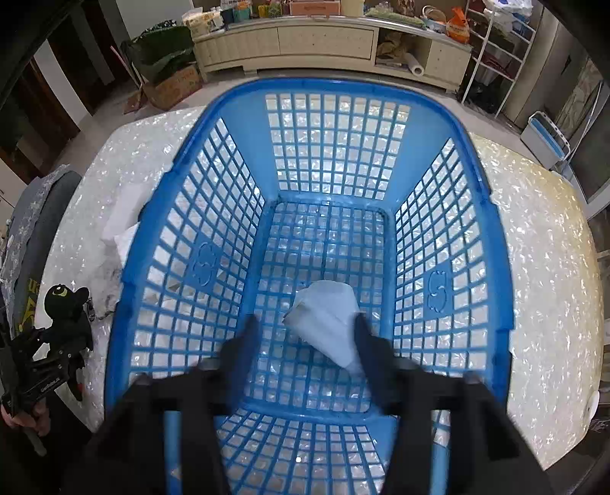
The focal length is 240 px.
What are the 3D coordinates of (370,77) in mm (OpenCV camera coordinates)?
(380, -1088, 1056)

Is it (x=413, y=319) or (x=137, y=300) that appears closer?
(x=137, y=300)

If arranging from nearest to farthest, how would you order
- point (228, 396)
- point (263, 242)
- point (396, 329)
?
1. point (228, 396)
2. point (396, 329)
3. point (263, 242)

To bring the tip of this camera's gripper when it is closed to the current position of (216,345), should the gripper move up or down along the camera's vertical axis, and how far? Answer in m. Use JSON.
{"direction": "down", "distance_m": 0.031}

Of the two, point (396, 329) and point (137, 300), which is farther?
point (396, 329)

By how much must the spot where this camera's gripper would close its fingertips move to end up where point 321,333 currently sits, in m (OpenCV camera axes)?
(0.009, 0.018, 0.034)

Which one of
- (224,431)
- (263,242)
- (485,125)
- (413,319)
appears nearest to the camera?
(224,431)

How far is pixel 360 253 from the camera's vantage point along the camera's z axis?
22.0cm

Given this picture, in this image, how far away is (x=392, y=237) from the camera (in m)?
0.22

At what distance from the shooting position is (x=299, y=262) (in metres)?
0.22

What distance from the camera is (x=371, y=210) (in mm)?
236

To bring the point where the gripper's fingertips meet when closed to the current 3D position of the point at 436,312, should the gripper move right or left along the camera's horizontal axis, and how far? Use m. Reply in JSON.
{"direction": "right", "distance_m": 0.083}

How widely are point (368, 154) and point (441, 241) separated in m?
0.10

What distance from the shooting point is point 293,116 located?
15.9 centimetres

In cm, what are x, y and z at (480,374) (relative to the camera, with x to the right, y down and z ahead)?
(7.9, 5.3, 7.5)

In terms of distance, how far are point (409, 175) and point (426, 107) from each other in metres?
0.07

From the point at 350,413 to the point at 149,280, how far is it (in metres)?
0.18

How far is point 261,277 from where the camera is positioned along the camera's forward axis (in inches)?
8.49

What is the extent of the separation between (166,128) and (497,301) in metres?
0.50

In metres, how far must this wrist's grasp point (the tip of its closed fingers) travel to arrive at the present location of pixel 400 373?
0.07

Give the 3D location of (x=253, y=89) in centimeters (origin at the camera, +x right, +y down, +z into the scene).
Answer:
(-3.9, -12.5, 13.6)

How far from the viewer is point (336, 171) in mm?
209

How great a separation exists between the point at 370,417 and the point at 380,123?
0.792ft

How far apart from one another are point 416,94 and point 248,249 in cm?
19.4

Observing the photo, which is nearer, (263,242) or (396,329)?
(396,329)

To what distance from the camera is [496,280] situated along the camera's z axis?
0.08 m

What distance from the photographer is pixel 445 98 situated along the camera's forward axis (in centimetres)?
100.6
